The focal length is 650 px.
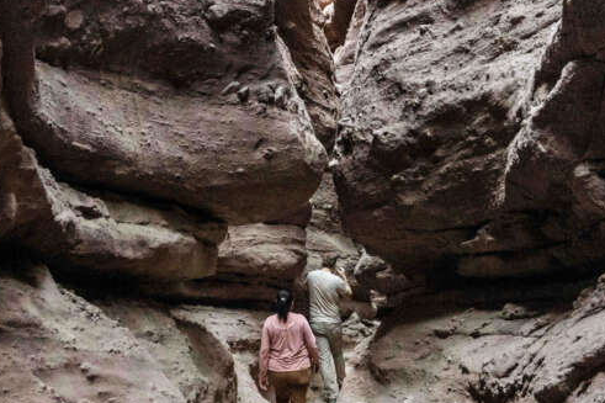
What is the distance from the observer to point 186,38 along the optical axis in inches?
205

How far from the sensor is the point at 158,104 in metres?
5.14

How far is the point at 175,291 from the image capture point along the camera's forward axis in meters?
6.46

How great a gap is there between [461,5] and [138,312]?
407 cm

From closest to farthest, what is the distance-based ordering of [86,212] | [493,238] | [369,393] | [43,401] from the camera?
[43,401] → [86,212] → [493,238] → [369,393]

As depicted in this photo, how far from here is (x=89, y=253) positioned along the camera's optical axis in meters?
4.73

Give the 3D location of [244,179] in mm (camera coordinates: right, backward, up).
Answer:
(-509, -5503, 210)

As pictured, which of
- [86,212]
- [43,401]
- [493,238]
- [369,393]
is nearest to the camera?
[43,401]

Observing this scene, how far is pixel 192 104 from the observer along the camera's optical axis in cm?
532

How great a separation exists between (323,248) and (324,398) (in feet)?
13.6

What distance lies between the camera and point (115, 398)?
396 cm

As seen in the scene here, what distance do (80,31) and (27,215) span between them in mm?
1505

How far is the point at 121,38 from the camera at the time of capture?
4.86 meters

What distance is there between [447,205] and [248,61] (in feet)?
7.00

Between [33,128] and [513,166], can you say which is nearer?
[33,128]

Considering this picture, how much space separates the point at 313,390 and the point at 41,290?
6.35m

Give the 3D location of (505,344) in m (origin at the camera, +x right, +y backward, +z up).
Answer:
(1.51, -5.33, -1.03)

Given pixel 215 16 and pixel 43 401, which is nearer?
pixel 43 401

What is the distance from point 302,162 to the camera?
5.68 meters

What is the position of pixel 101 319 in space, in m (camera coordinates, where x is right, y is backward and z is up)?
(-1.38, -4.49, -0.78)

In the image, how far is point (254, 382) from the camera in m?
8.60

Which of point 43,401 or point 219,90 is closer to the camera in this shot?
point 43,401

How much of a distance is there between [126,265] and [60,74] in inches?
61.3
